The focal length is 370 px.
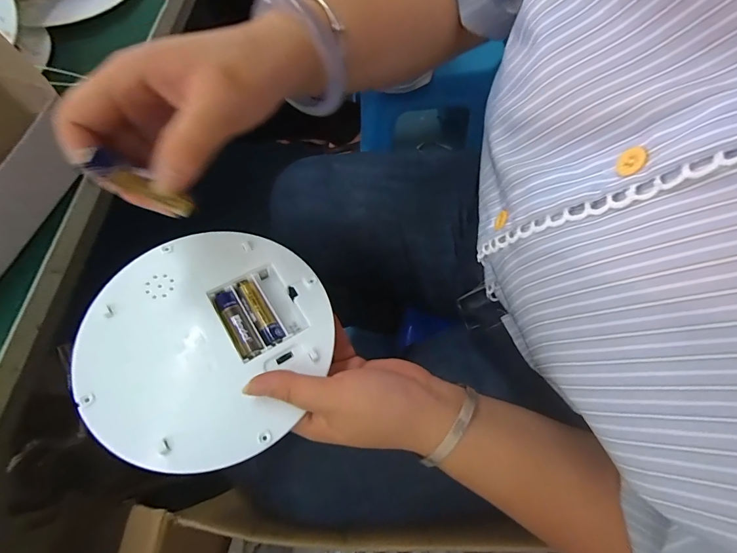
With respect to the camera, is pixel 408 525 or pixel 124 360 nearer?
pixel 124 360

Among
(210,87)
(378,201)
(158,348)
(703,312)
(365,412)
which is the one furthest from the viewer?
(378,201)

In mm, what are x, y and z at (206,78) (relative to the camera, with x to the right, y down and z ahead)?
(-74, -91, 170)

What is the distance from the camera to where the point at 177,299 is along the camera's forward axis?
24.3 centimetres

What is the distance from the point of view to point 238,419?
21.3cm

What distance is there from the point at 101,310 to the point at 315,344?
0.134 m

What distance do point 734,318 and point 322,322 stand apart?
0.348m

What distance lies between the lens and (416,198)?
1.466 ft

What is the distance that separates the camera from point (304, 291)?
0.845 feet

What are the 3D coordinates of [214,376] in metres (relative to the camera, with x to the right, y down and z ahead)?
(-0.093, 0.061, 0.224)

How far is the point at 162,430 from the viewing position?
20.6 centimetres

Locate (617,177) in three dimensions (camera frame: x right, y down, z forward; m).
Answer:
(0.112, -0.045, 0.166)

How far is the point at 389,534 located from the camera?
327mm

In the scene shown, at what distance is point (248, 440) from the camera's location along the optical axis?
0.682ft

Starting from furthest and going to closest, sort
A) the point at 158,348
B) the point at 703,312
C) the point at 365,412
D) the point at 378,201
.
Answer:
the point at 378,201 > the point at 703,312 > the point at 158,348 > the point at 365,412

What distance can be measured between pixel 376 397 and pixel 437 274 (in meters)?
0.270

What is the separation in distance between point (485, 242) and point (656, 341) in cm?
25.5

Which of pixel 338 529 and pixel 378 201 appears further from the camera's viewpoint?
pixel 378 201

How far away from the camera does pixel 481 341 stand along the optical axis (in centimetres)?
36.4

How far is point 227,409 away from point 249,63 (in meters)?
0.187

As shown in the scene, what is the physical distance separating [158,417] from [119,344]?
5.3cm

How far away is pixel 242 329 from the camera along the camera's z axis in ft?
0.793

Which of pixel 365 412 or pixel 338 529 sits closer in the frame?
pixel 365 412
